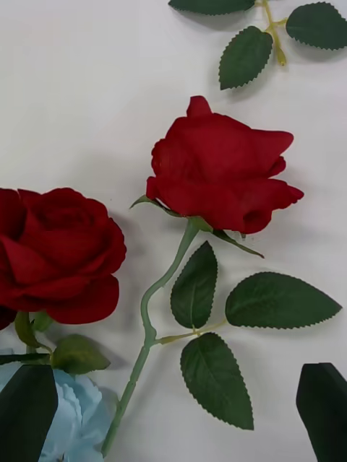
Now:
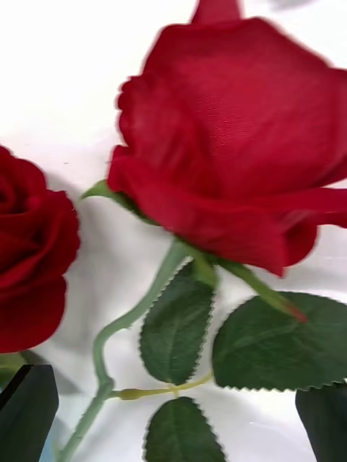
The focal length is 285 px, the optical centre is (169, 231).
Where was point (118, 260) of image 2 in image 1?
[151, 259]
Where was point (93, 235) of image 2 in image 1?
[132, 244]
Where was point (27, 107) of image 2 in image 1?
[83, 168]
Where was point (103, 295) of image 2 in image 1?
[141, 285]
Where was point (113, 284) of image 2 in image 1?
[148, 276]
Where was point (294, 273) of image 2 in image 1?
[265, 250]
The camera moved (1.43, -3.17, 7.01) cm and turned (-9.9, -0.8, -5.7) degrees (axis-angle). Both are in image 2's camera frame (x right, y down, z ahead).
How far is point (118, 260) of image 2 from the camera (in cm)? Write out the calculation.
In image 1: (151, 259)
Lens distortion: small
Without the rotation = (151, 259) rotated by (9.9, 0.8, 5.7) degrees = (155, 208)
Disparity in y = 208 − 260 = -52 px
Pixels from centre = 208 − 231 = -23 px
Depth = (focal length × move down − pixels from centre × move ahead) ÷ disparity = (285 × (-3.17) − (-23) × 7.01) ÷ (-52) = (-903.45 − (-161.23)) ÷ (-52) = -742.22 ÷ (-52) = 14.3 cm
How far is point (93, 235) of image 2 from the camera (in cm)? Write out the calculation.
In image 1: (132, 244)
Lens distortion: small
Without the rotation = (132, 244) rotated by (9.9, 0.8, 5.7) degrees = (137, 191)
Disparity in x = 137 − 93 = 44 px
Pixels from centre = 137 − 169 = -32 px
Depth = (focal length × move right − pixels from centre × move ahead) ÷ disparity = (285 × 1.43 − (-32) × 7.01) ÷ 44 = (407.55 − (-224.32)) ÷ 44 = 631.87 ÷ 44 = 14.4 cm
